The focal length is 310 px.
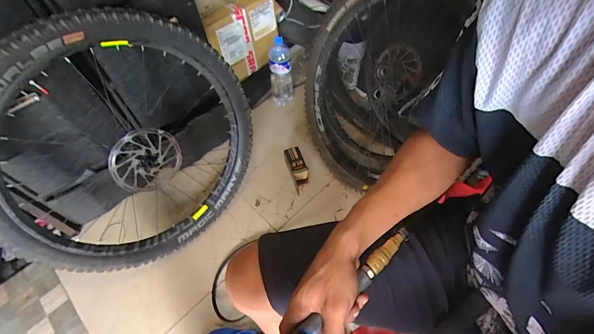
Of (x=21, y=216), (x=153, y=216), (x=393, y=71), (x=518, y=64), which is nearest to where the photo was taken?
(x=518, y=64)

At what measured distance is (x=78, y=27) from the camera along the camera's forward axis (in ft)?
2.08

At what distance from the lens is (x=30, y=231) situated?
71.3 centimetres

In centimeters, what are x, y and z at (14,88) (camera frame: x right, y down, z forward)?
(-55.2, -15.2, 61.2)

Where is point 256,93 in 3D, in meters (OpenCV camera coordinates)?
(-0.176, -0.316, 1.353)

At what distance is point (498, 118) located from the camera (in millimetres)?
286

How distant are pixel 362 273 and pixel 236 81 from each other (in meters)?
0.72

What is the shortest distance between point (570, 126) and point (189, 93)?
0.92m

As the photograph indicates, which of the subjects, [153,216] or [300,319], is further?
[153,216]

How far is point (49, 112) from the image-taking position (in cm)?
72.5

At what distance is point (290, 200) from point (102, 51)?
2.299ft

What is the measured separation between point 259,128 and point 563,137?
112.0 centimetres

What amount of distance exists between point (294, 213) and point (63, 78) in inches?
29.25

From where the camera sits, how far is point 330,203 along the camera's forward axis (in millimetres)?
1114

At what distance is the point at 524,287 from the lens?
30.7 cm

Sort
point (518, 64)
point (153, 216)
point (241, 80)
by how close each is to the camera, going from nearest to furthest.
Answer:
1. point (518, 64)
2. point (153, 216)
3. point (241, 80)

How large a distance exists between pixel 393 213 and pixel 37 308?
1.11m

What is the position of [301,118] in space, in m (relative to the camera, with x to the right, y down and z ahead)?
(0.022, -0.219, 1.425)

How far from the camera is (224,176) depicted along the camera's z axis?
3.403 ft

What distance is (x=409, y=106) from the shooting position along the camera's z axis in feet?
4.17

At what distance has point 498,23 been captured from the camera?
247mm

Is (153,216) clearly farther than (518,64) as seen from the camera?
Yes

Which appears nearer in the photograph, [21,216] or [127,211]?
[21,216]
